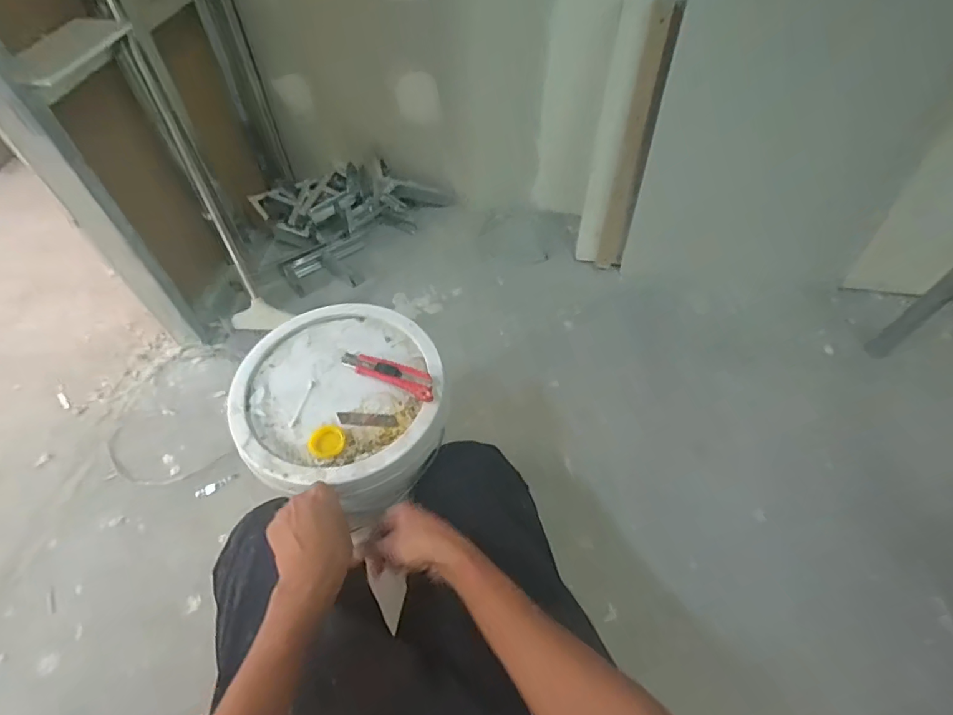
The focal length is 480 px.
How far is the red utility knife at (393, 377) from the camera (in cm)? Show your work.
Opposite edges: (344, 354), (433, 393)
True size across the view ≈ 13.6 cm
Size in the image = √((433 − 344)² + (393 − 354)²) = 97 px
Depth = focal length × true size / size in the image = 480 × 13.6 / 97 = 67.3 cm
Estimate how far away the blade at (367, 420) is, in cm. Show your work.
Opposite edges: (337, 417), (397, 422)
True size across the view ≈ 8.0 cm
Size in the image = √((397 − 337)² + (422 − 417)²) = 60 px
Depth = focal length × true size / size in the image = 480 × 8.0 / 60 = 64.0 cm
